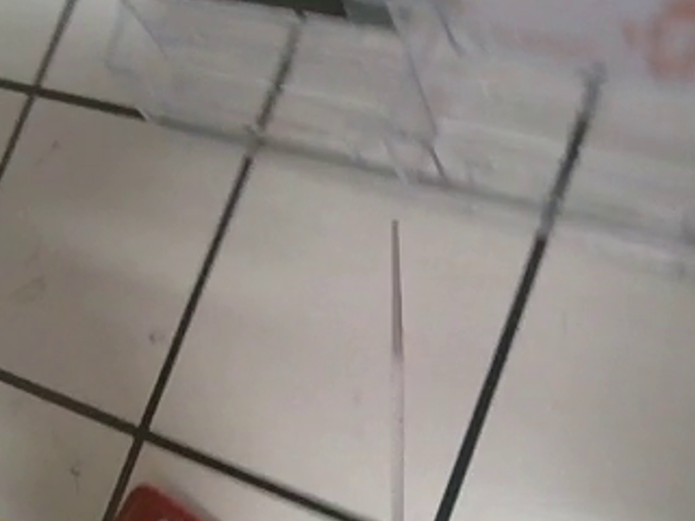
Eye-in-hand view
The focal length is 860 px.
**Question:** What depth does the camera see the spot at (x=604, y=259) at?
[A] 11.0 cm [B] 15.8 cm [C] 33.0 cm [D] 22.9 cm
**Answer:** D

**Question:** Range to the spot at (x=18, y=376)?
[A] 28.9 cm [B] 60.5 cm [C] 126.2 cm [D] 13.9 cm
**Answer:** A

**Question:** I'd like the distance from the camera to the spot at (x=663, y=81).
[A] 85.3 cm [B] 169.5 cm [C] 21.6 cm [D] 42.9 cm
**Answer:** C

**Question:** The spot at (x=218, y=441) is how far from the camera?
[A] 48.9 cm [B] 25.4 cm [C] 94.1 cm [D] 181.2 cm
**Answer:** B

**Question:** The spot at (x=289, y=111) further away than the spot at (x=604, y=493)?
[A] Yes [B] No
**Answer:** A

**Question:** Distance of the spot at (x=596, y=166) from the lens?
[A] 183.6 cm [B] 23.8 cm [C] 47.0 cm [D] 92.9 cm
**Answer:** B

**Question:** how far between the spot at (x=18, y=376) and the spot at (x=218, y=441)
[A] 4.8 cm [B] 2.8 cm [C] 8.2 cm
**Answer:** C

